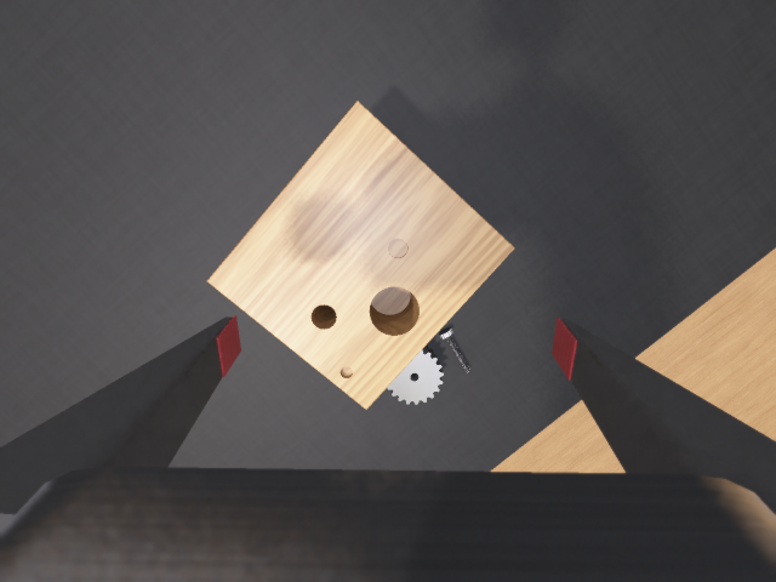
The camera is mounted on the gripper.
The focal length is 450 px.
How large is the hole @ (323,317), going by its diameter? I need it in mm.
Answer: 13 mm.
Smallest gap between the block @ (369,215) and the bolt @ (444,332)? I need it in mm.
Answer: 23 mm.
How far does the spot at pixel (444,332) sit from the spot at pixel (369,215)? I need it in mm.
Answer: 114 mm.
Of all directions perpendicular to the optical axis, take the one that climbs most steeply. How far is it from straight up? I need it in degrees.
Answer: 80 deg.
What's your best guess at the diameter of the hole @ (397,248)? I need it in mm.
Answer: 10 mm.
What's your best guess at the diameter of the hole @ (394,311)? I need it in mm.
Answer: 25 mm.
